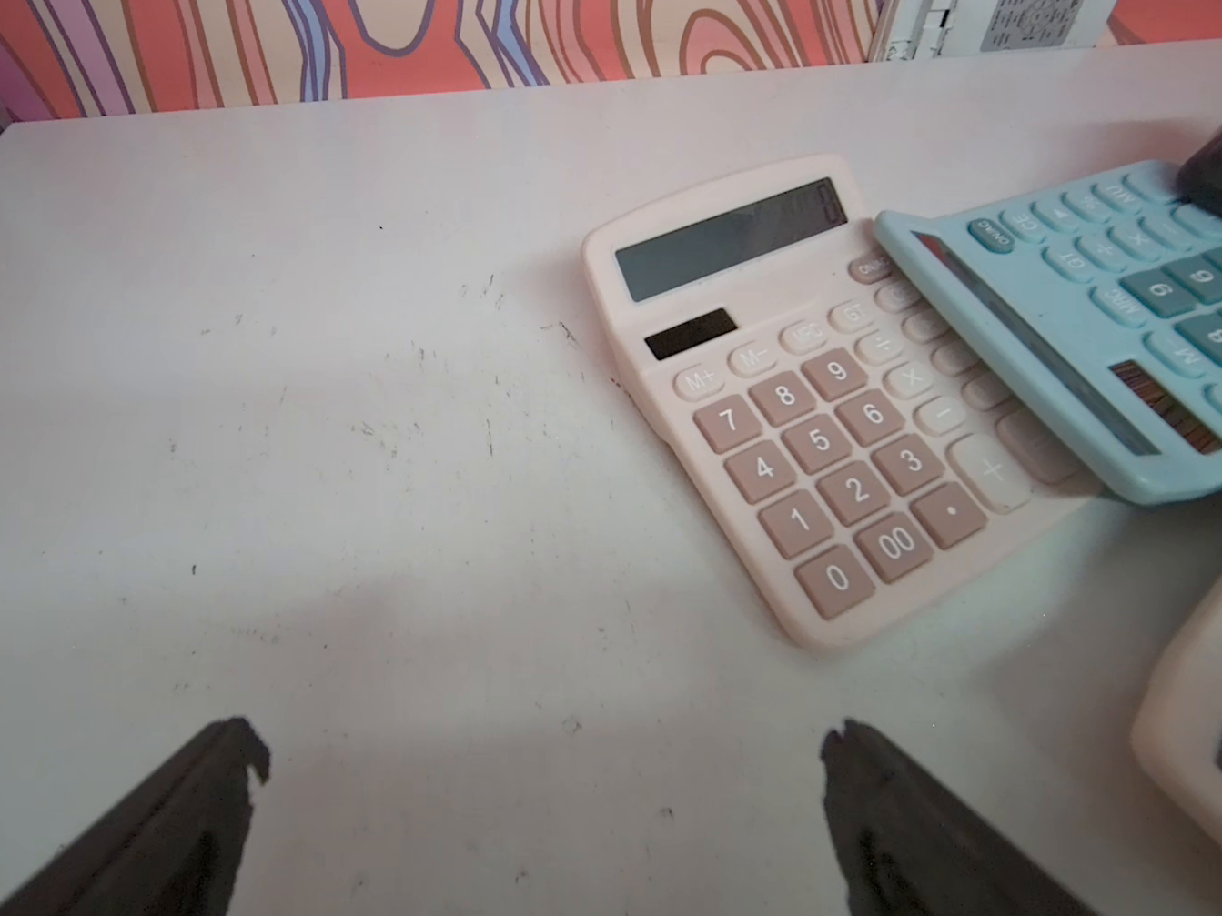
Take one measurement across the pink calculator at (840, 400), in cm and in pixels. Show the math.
Real size ≈ 14.5 cm
Edge pixels: (699, 185), (961, 585)
Size in the image = √((961 − 699)² + (585 − 185)²) = 478 px
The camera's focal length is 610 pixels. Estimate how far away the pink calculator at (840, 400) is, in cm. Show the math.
Distance = focal length × real size ÷ size in the image = 610 × 14.5 ÷ 478 = 18.5 cm
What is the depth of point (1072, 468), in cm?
18.8
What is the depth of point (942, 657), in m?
0.168
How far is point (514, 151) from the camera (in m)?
0.331
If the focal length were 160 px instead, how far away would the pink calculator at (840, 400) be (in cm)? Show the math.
Distance = focal length × real size ÷ size in the image = 160 × 14.5 ÷ 478 = 4.9 cm
